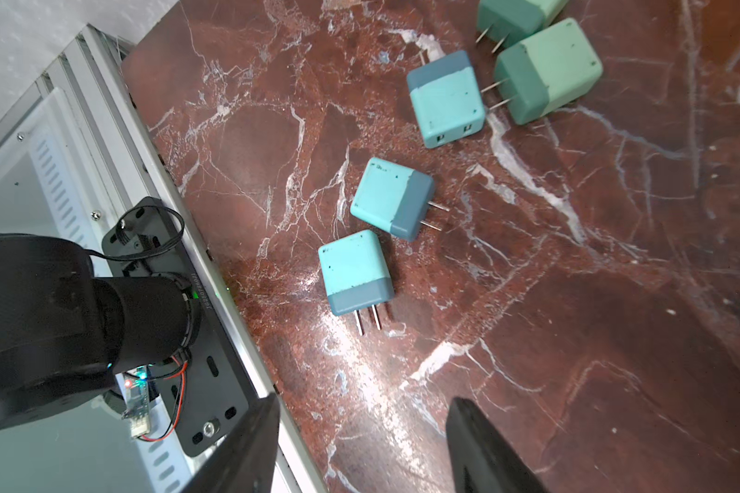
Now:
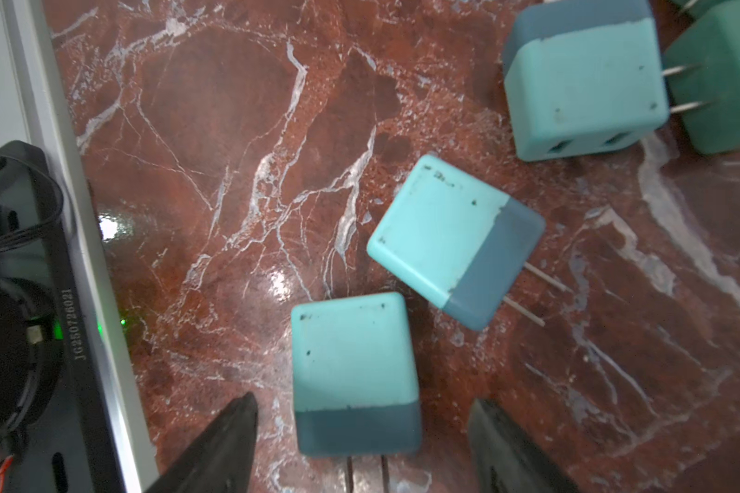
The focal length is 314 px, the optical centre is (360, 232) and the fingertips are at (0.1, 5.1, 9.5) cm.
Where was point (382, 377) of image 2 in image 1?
[366, 269]
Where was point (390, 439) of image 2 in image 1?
[375, 295]
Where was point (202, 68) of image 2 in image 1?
[244, 131]
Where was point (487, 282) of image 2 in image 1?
[408, 214]
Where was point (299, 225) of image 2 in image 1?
[315, 209]
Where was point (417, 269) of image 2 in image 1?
[375, 214]
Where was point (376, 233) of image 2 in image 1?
[353, 202]
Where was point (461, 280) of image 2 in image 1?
[396, 215]
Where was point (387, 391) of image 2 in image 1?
[369, 275]
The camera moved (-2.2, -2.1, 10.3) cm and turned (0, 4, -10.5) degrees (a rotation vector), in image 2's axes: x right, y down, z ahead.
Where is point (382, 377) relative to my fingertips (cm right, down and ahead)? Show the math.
Same point in image 1: (366, 269)
Lens distortion: small
Corrected for the turn = (366, 269) rotated by (0, -4, 10.5) degrees = (337, 268)
Shift in y = 268 - 377 = -109 px
Pixels from centre = 268 - 232 = 36 px
Depth = (focal length * move down - pixels from centre * move ahead) / shift = (314 * (-2.1) - 36 * 10.3) / (-109) = (-659.4 - 370.8) / (-109) = -1030.2 / (-109) = 9.5 cm
Right of the camera ≈ 0.7 cm
Down from the camera ≈ 4.1 cm
From the fingertips = (right, down, depth) - fingertips = (0.7, 4.1, 9.5) - (0.1, 5.1, 9.5) = (0.6, -1.0, 0.0) cm
If I closed now, would that point be between the fingertips? yes
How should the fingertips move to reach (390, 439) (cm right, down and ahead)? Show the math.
Same point in image 1: (375, 295)
Lens distortion: small
Corrected for the turn = (375, 295) rotated by (0, -4, 10.5) degrees = (341, 295)
Shift in y = 295 - 439 = -144 px
Pixels from centre = 295 - 232 = 63 px
Depth = (focal length * move down - pixels from centre * move ahead) / shift = (314 * (-2.1) - 63 * 10.3) / (-144) = (-659.4 - 648.9) / (-144) = -1308.3 / (-144) = 9.1 cm
Right of the camera ≈ 0.9 cm
Down from the camera ≈ 5.6 cm
From the fingertips = (right, down, depth) - fingertips = (0.9, 5.6, 9.1) - (0.1, 5.1, 9.5) = (0.8, 0.5, -0.4) cm
If I closed now, would that point be between the fingertips? yes
